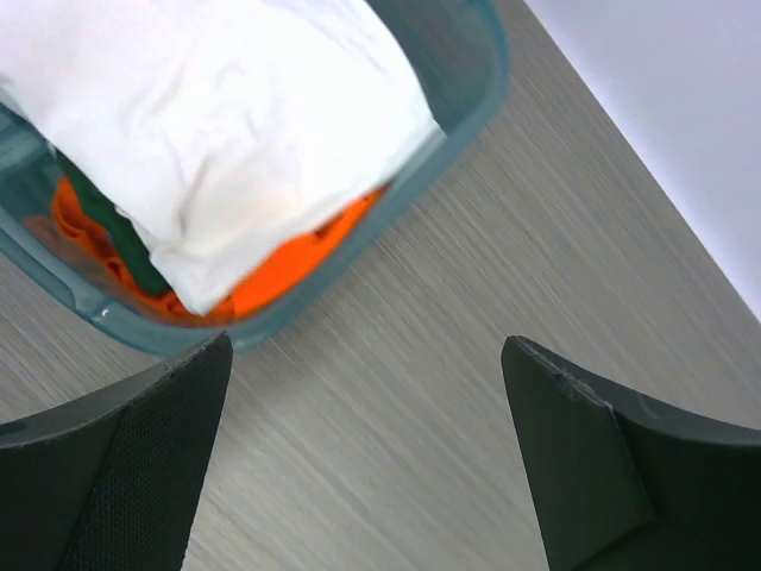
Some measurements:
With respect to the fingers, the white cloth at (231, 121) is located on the left.
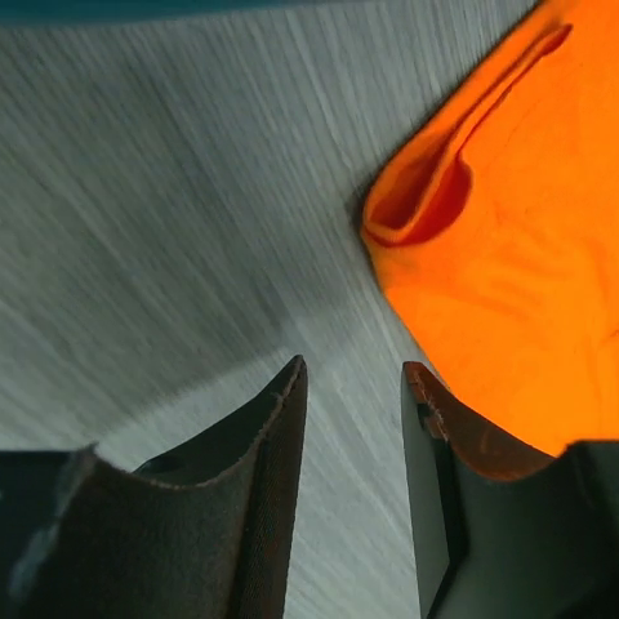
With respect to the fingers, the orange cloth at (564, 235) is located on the right.
